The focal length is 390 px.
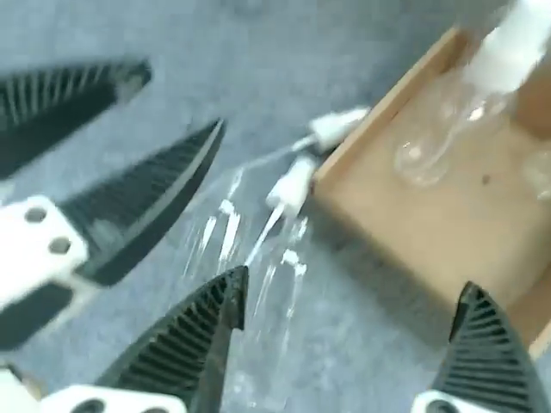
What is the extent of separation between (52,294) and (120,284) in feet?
0.563

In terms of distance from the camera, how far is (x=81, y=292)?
0.338 feet

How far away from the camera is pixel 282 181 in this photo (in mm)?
251

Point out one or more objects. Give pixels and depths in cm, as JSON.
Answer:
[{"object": "box wall", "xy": [379, 113], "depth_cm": 23.8}]

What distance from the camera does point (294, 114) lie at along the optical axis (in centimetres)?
28.6

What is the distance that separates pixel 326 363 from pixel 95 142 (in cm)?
22.3

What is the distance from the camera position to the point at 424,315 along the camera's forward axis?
24.5 cm

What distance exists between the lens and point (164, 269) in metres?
0.258

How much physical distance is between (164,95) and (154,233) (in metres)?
0.209

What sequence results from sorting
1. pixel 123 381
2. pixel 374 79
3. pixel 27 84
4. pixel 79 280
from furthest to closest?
pixel 374 79, pixel 27 84, pixel 79 280, pixel 123 381

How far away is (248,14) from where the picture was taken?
1.022 ft

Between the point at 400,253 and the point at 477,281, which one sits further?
the point at 477,281

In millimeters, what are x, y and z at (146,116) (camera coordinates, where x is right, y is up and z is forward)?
(-103, 67, 289)

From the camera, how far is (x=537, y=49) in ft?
0.491

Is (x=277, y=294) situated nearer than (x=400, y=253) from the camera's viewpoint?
No

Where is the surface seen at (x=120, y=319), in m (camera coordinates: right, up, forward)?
(-0.106, -0.072, 0.251)

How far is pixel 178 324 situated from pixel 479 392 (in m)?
0.066

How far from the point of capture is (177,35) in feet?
1.010
